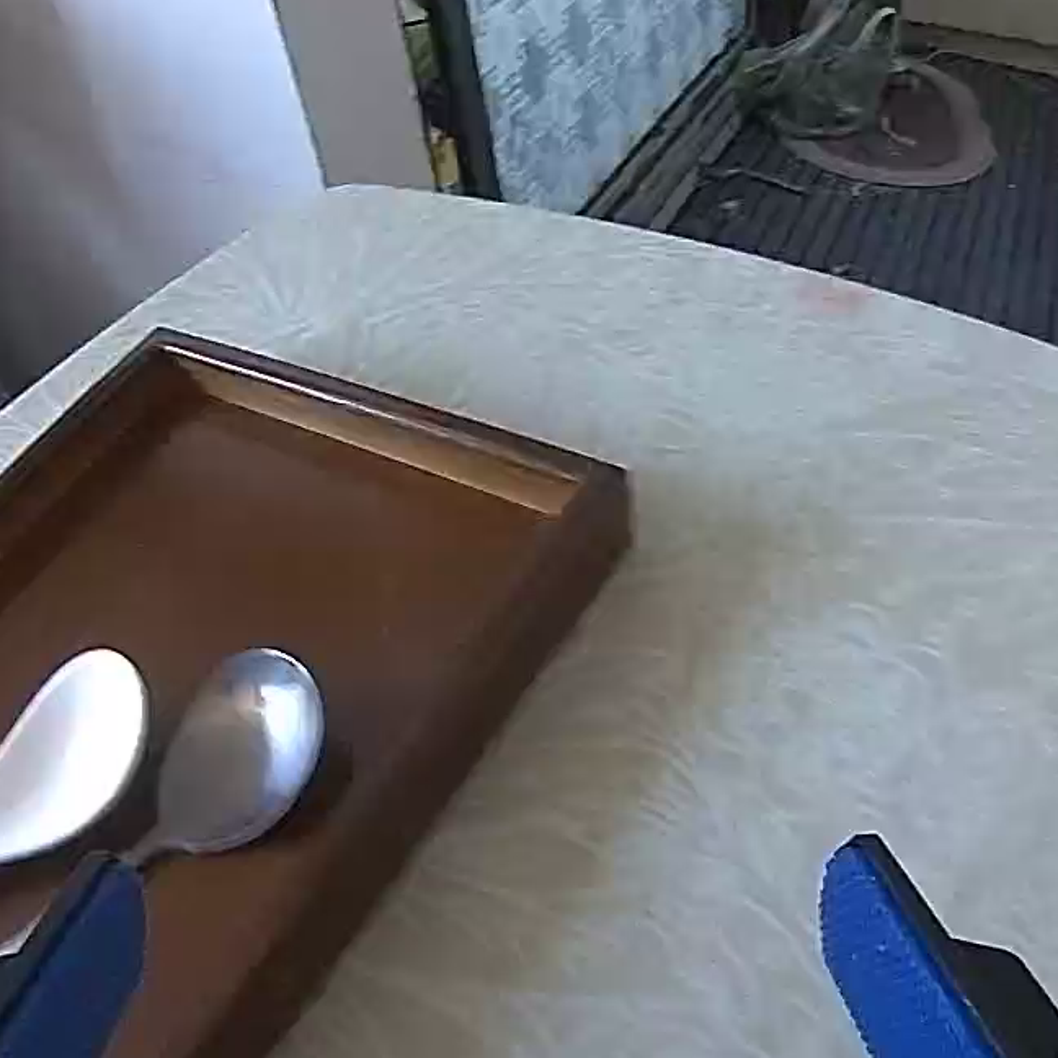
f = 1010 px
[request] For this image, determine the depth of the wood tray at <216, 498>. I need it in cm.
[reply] Looking through the camera, the wood tray at <216, 498> is about 30 centimetres away.
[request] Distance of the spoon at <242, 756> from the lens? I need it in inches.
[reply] Seen from the camera, the spoon at <242, 756> lies at a depth of 9 inches.
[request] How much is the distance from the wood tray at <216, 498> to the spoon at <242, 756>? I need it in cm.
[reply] The real-world distance between the wood tray at <216, 498> and the spoon at <242, 756> is approximately 10 centimetres.
